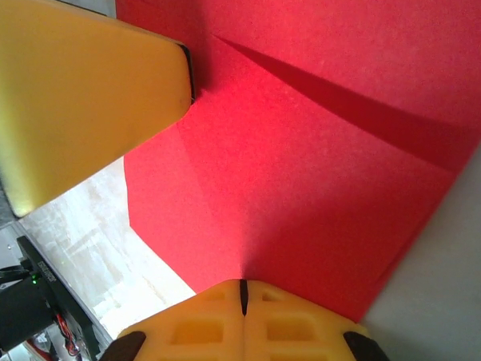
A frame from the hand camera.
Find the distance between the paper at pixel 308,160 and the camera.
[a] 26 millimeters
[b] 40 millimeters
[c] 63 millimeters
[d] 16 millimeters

[c]

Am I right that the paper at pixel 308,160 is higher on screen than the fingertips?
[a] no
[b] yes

[b]

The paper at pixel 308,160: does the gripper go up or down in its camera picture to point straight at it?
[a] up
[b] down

[a]

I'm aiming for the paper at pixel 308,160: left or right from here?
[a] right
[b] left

[a]

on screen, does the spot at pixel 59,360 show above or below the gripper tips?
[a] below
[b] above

[a]

